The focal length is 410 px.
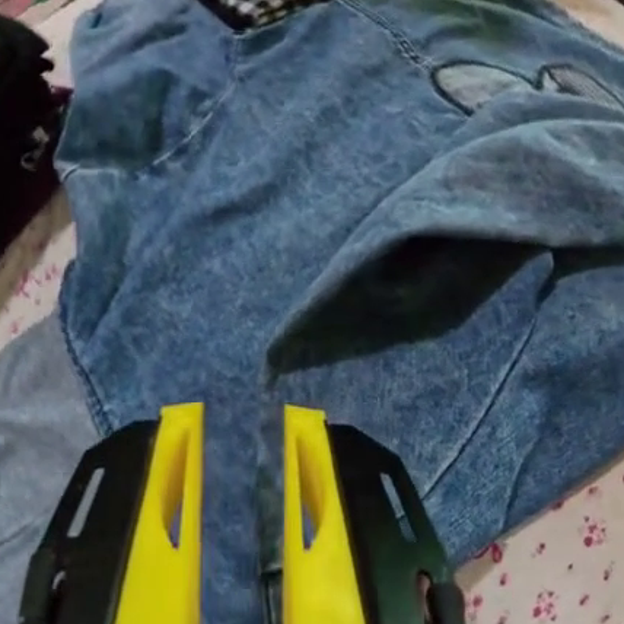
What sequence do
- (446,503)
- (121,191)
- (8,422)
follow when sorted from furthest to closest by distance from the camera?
1. (121,191)
2. (8,422)
3. (446,503)

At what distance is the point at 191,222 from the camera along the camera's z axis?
28.3 cm

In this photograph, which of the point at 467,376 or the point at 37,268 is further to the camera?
the point at 37,268

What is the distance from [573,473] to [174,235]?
11.37 inches

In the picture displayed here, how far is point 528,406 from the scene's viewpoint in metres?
0.212

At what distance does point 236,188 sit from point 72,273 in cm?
13.3

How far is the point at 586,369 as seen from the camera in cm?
22.1

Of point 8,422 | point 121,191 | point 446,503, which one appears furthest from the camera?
point 121,191

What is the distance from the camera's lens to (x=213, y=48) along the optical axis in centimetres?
38.8

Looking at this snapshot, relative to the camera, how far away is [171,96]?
33.3cm

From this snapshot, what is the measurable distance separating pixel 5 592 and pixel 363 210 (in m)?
0.365

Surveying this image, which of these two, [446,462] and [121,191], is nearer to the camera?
[446,462]

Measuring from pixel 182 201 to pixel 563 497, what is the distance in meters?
0.318

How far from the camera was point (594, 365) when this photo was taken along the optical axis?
0.222 metres

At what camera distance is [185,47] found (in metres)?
0.404

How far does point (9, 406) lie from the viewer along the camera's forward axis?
9.71 inches

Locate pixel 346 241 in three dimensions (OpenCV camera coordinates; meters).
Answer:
(0.022, -0.045, 0.268)

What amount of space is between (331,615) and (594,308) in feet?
0.846

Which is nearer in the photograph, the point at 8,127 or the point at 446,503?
the point at 446,503

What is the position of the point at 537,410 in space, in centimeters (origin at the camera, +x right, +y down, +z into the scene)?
(12.7, 4.8, 21.0)

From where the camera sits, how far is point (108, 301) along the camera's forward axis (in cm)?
27.2

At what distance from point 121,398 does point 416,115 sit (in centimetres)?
30.9

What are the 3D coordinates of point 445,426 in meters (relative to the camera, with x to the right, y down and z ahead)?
(0.071, 0.057, 0.207)
